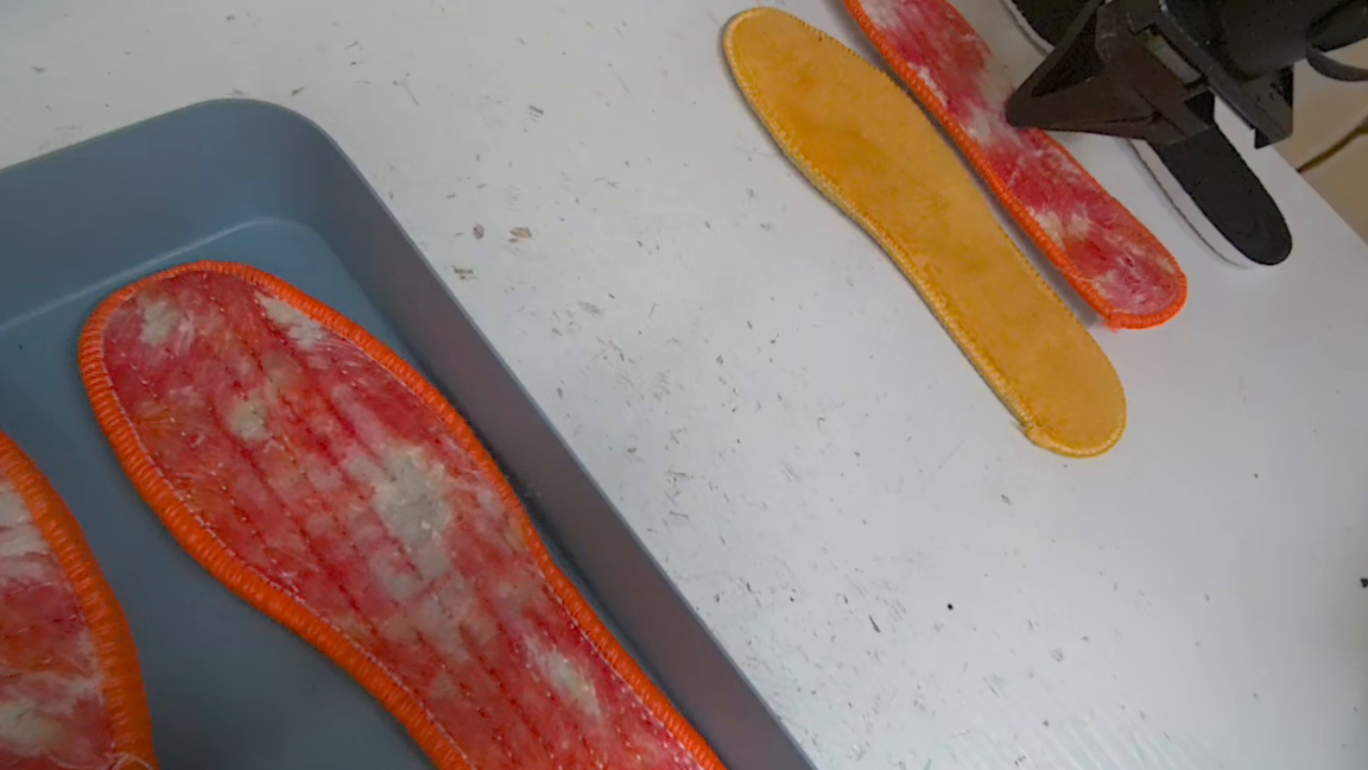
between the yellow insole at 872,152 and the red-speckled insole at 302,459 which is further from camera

the yellow insole

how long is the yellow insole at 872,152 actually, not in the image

~23.9 cm

